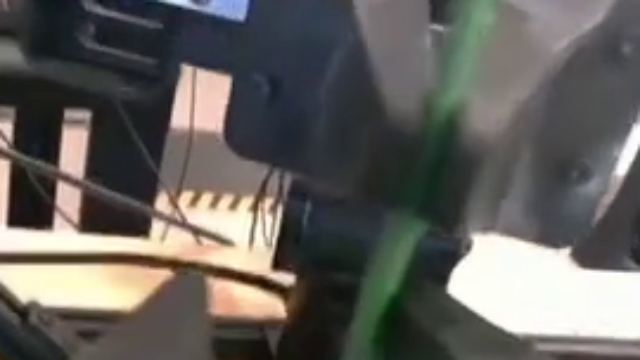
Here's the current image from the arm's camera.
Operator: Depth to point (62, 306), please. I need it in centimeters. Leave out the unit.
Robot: 42.4
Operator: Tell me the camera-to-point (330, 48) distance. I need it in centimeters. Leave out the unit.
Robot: 14.7
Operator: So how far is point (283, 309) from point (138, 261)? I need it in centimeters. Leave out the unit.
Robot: 10.0
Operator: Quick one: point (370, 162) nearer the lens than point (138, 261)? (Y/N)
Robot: Y
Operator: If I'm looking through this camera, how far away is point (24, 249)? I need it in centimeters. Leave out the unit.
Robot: 47.1
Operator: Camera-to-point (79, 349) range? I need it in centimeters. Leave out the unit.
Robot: 35.8
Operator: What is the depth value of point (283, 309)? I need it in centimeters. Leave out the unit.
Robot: 47.6
